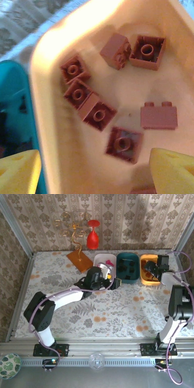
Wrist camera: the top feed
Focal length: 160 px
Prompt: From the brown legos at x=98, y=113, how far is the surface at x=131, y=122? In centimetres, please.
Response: 4.0 centimetres

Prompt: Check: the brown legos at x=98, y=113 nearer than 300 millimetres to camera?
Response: Yep

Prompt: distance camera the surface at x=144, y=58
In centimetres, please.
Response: 18.2 centimetres

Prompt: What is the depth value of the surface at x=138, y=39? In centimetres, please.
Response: 18.3 centimetres

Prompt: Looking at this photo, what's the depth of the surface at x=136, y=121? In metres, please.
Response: 0.182 metres

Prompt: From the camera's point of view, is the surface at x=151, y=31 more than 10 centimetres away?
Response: Yep

